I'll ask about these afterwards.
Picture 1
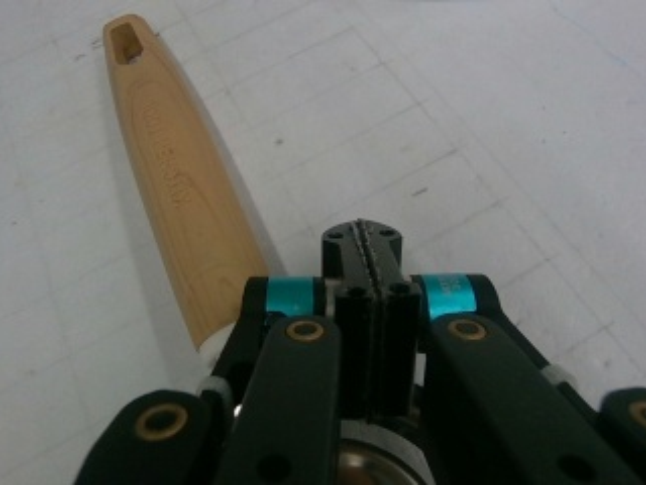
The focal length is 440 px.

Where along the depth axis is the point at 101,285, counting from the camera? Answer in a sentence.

The point at 101,285 has a depth from the camera of 11.9 centimeters.

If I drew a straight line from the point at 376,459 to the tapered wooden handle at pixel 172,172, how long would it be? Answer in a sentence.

In the real scene, the point at 376,459 and the tapered wooden handle at pixel 172,172 are separated by 8.1 centimeters, point to point.

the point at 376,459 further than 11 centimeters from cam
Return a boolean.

False

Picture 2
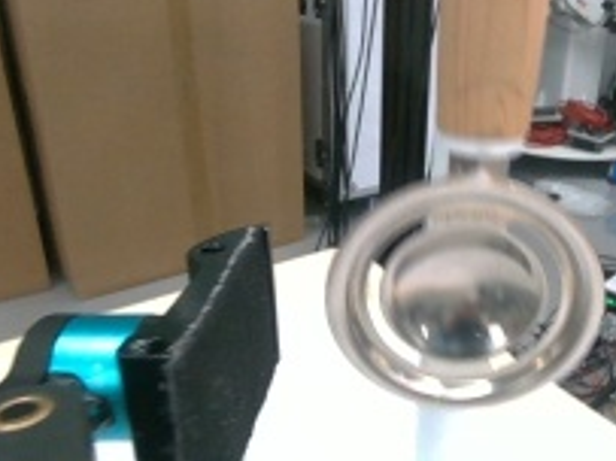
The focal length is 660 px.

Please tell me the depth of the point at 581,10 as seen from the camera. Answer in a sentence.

From where the picture was taken, the point at 581,10 is about 262.0 centimeters away.

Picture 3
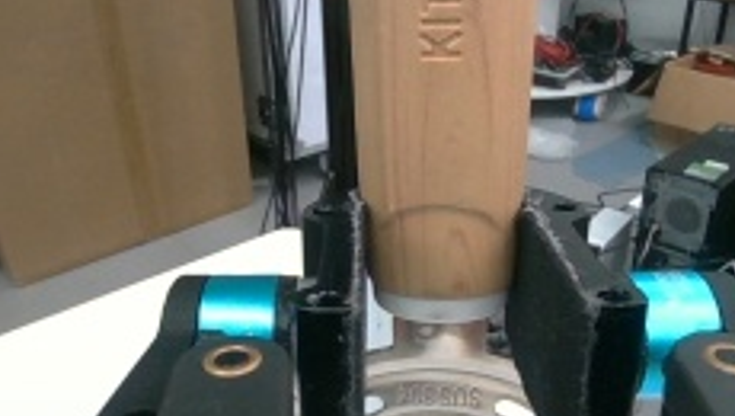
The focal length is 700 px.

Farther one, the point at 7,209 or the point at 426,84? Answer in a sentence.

Seen from the camera, of the point at 7,209 and the point at 426,84 the further one is the point at 7,209.

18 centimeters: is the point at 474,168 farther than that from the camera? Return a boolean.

False

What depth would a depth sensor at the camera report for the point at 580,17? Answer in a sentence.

The range from the camera to the point at 580,17 is 326.3 centimeters.

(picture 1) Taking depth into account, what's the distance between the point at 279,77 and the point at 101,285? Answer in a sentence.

The actual distance between the point at 279,77 and the point at 101,285 is close to 8.4 centimeters.

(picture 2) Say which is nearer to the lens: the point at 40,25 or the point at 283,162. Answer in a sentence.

Comparing the point at 40,25 and the point at 283,162, the smaller distance from the camera belongs to the point at 40,25.

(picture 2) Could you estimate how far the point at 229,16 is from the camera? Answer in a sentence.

As far as I can tell, the point at 229,16 is 194.1 centimeters from the camera.

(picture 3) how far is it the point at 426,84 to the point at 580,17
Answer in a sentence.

Between the point at 426,84 and the point at 580,17, the distance is 343.5 centimeters.

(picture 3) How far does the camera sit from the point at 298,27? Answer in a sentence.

The distance from the camera to the point at 298,27 comes out to 185.9 centimeters.

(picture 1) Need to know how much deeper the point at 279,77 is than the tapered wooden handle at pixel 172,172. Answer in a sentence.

Compared with the tapered wooden handle at pixel 172,172, the point at 279,77 is farther from the lens by 3.3 centimeters.

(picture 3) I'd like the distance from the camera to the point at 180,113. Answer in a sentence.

As far as I can tell, the point at 180,113 is 200.8 centimeters from the camera.

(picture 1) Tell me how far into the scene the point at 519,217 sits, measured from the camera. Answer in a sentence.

The z-distance from the camera to the point at 519,217 is 11.7 centimeters.

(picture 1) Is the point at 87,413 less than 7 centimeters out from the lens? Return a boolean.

False

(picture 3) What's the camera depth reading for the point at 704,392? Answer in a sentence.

The point at 704,392 lies at roughly 6.2 centimeters from the camera.

